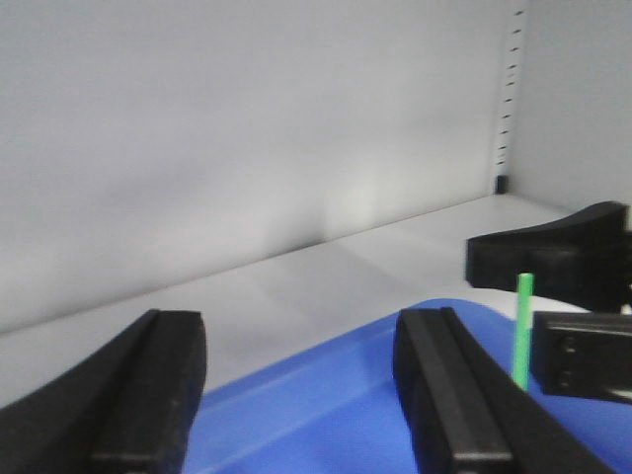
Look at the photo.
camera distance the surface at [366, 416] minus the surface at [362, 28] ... -18.2 centimeters
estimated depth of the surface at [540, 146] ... 57.6 centimeters
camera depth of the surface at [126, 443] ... 6.8 centimeters
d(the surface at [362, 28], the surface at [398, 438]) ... 36.3 centimeters
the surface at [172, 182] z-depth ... 41.7 centimeters
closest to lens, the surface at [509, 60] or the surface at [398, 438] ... the surface at [398, 438]
